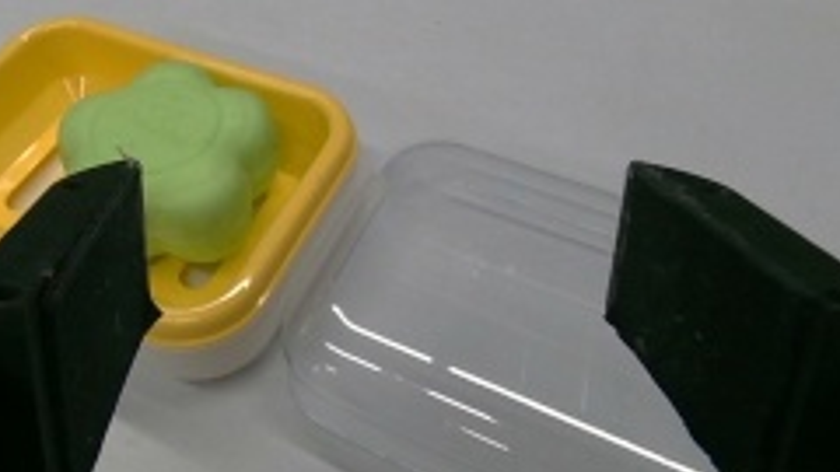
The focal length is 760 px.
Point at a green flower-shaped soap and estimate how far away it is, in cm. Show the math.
Location: (187, 124)
Endpoints: (120, 90), (251, 221)
Size in pixels = √((251 − 120)² + (221 − 90)²) = 185 px
True size ≈ 5.5 cm
Distance = focal length × true size / size in pixels = 760 × 5.5 / 185 = 22.6 cm
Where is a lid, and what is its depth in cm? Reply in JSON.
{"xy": [491, 403], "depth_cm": 20.3}
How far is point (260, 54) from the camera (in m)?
0.301
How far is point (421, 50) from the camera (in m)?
0.295
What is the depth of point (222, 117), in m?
0.217
